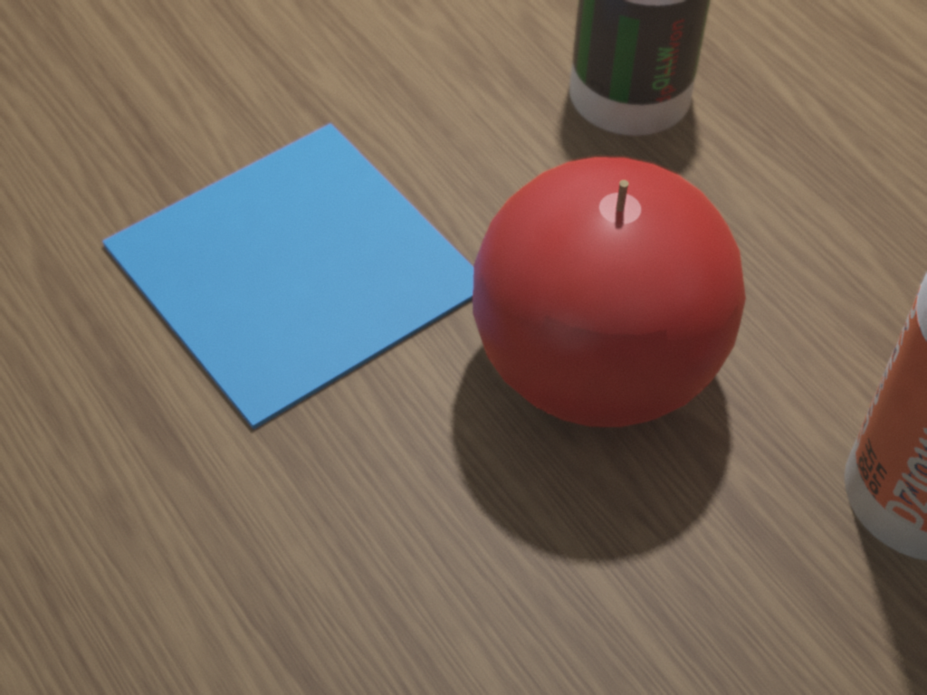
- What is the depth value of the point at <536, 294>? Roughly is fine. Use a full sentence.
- Relative to the camera, the point at <536, 294> sits at a depth of 41 cm.
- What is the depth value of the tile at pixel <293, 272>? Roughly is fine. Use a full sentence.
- Relative to the camera, the tile at pixel <293, 272> sits at a depth of 49 cm.
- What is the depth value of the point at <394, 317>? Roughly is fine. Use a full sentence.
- Relative to the camera, the point at <394, 317> sits at a depth of 48 cm.
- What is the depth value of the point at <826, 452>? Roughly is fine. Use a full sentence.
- Relative to the camera, the point at <826, 452> sits at a depth of 46 cm.
